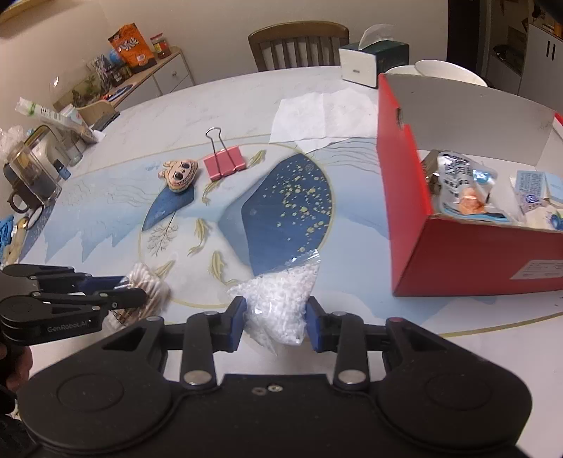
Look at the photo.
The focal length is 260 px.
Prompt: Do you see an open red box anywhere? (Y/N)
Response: Y

